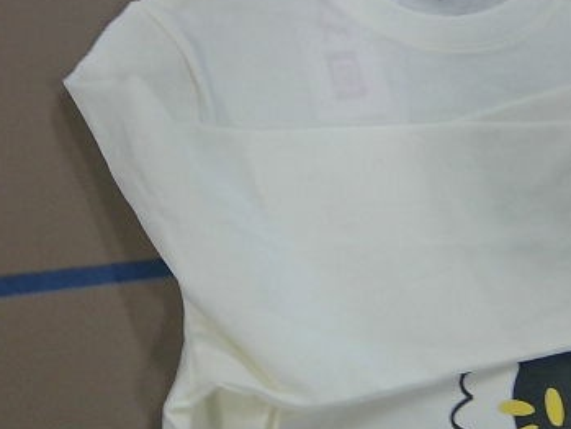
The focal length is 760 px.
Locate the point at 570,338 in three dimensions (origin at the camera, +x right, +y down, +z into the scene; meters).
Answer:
(0.155, 0.067, 0.422)

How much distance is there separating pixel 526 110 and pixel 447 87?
5.2 cm

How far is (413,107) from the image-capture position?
0.440 metres

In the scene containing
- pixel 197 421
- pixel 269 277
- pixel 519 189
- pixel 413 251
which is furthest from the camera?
pixel 519 189

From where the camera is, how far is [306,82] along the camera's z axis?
42.7 cm

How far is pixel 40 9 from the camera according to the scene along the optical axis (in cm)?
39.9

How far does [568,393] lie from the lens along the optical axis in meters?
0.416

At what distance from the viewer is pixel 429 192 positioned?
425 mm

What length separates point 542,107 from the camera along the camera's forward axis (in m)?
0.465

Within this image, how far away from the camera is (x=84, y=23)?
403 millimetres

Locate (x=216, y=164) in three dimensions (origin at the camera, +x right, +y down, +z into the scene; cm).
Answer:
(-3.6, -2.6, 39.5)

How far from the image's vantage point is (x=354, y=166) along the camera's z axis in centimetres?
41.8

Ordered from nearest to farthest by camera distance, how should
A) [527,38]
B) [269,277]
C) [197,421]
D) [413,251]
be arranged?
1. [197,421]
2. [269,277]
3. [413,251]
4. [527,38]

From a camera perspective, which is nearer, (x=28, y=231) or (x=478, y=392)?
(x=28, y=231)

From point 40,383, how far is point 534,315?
258 mm

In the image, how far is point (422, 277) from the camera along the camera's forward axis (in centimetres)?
40.8

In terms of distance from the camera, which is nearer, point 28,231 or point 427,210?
point 28,231

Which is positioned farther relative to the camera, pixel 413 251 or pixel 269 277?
pixel 413 251

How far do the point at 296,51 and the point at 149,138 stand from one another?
4.08 inches

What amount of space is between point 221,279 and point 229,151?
0.236ft

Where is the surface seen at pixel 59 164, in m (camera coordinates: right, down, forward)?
(-0.113, -0.025, 0.378)

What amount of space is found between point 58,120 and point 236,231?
4.23 inches

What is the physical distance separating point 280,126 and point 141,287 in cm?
11.5
